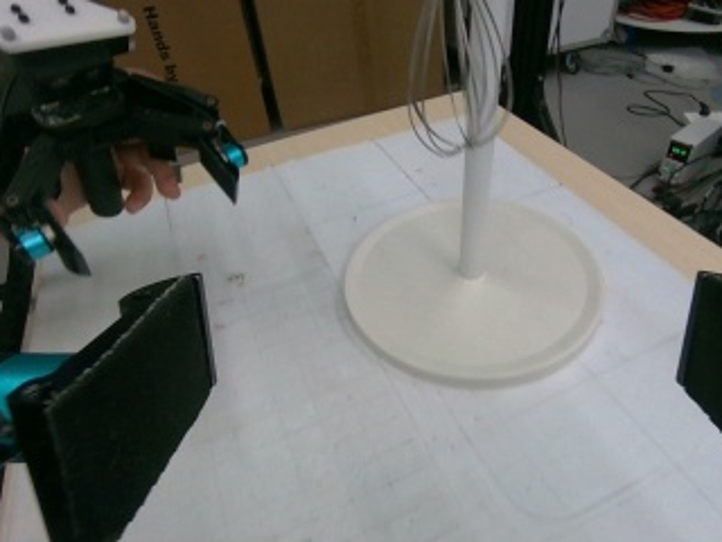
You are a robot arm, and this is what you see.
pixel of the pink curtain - Not in view.
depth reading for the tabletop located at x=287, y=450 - 31.5 centimeters.
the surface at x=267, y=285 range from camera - 43.3 centimeters.
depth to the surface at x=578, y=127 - 191.3 centimeters.
